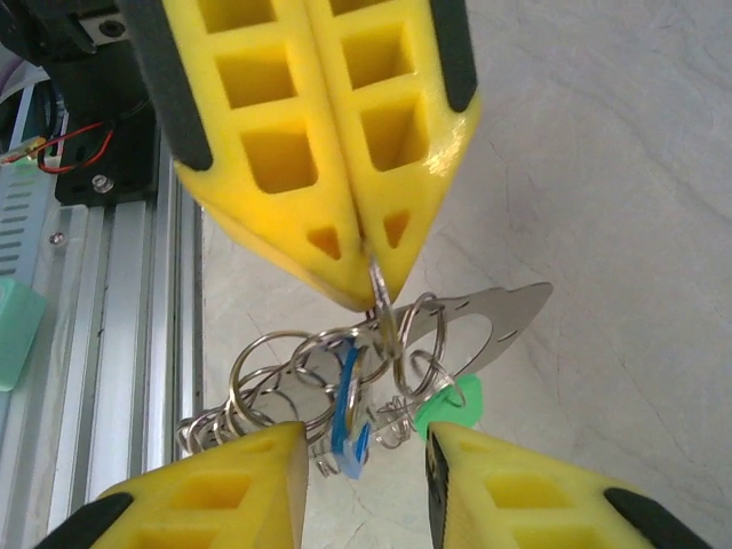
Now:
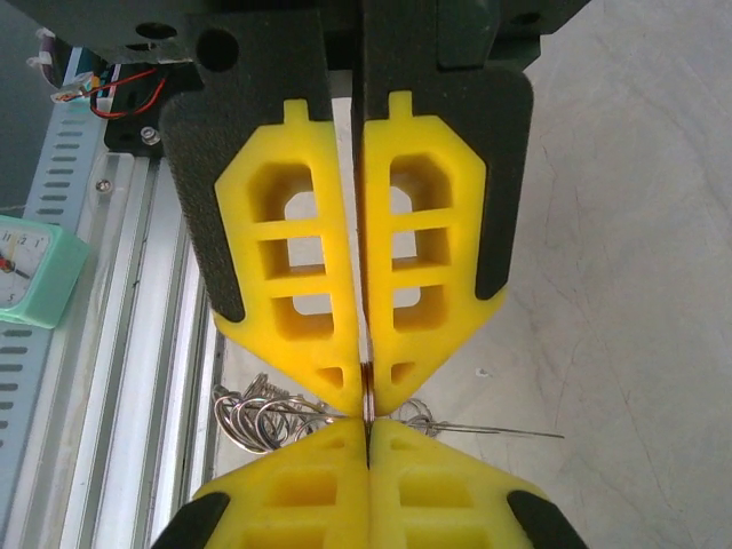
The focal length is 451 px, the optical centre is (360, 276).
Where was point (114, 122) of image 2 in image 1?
[64, 177]
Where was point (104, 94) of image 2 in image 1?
[52, 153]
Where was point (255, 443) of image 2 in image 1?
hidden
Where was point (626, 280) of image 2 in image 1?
[595, 249]
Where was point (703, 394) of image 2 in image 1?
[695, 343]
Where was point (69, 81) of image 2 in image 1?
[15, 146]
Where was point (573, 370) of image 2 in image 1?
[564, 342]
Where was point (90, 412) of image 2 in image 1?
[60, 475]
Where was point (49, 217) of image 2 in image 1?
[2, 277]
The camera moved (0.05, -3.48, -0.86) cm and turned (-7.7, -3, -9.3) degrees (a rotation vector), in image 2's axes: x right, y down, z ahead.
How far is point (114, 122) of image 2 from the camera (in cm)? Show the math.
Same point in image 1: (64, 177)
Lens distortion: small
Without the rotation = (64, 177) rotated by (7.7, 3, 9.3) degrees = (109, 69)
Disparity in y = 69 − 122 = -53 px
Pixels from centre = 69 − 276 = -207 px
Depth = (focal length × move down − pixels from centre × move ahead) ÷ disparity = (451 × (-3.48) − (-207) × (-0.86)) ÷ (-53) = (-1569.48 − 178.02) ÷ (-53) = -1747.5 ÷ (-53) = 33.0 cm
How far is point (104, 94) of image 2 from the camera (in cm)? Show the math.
Same point in image 1: (52, 153)
Lens distortion: small
Without the rotation = (52, 153) rotated by (7.7, 3, 9.3) degrees = (99, 42)
Disparity in y = 42 − 94 = -52 px
Pixels from centre = 42 − 276 = -234 px
Depth = (focal length × move down − pixels from centre × move ahead) ÷ disparity = (451 × (-3.48) − (-234) × (-0.86)) ÷ (-52) = (-1569.48 − 201.24) ÷ (-52) = -1770.72 ÷ (-52) = 34.1 cm
